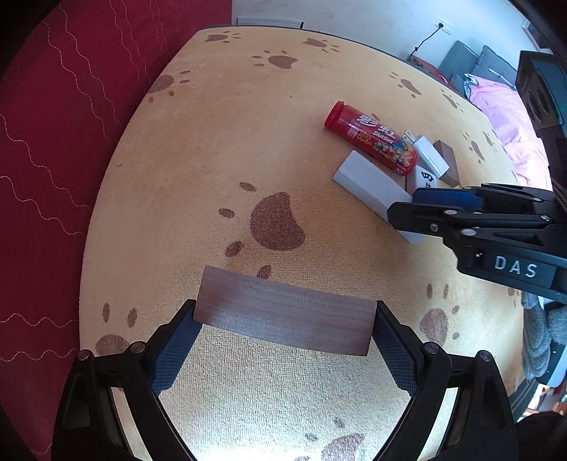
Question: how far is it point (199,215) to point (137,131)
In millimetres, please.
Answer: 124 mm.

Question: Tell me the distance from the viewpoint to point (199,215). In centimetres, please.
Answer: 14.6 cm.

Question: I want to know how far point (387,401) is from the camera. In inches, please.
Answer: 5.0 in.

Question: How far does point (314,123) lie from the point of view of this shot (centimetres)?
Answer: 18.7 cm.

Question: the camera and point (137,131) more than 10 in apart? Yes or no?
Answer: No.

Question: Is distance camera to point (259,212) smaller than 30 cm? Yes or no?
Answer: Yes.

